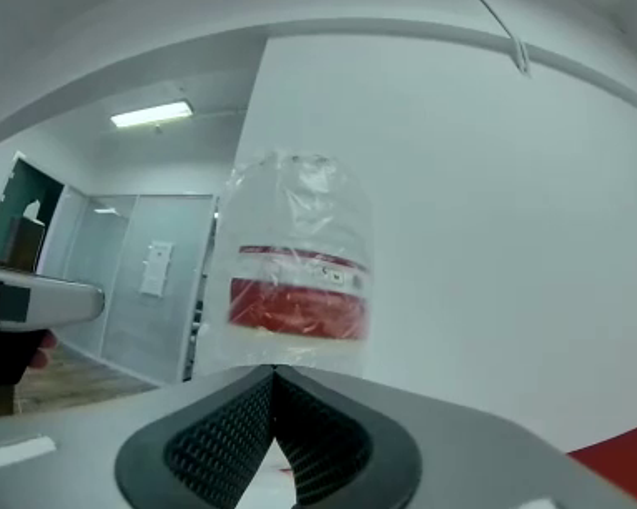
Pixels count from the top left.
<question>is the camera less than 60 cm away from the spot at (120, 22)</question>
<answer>No</answer>
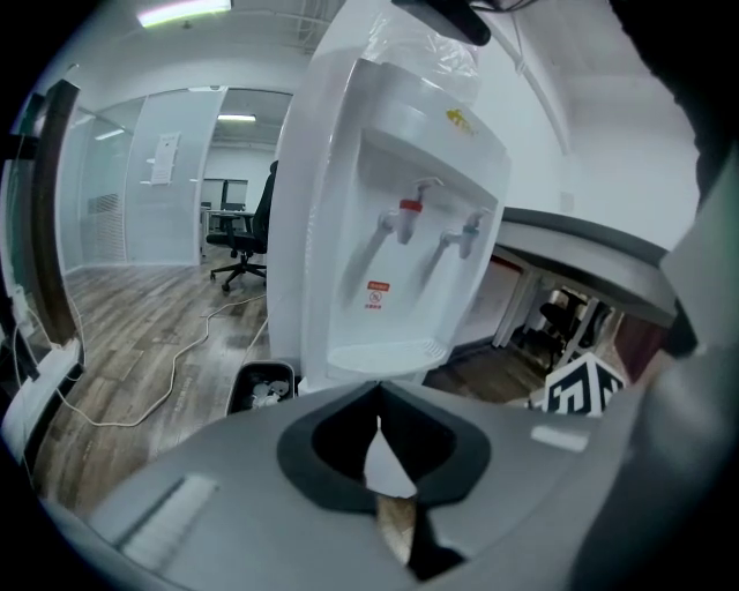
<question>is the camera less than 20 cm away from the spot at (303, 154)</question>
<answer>No</answer>
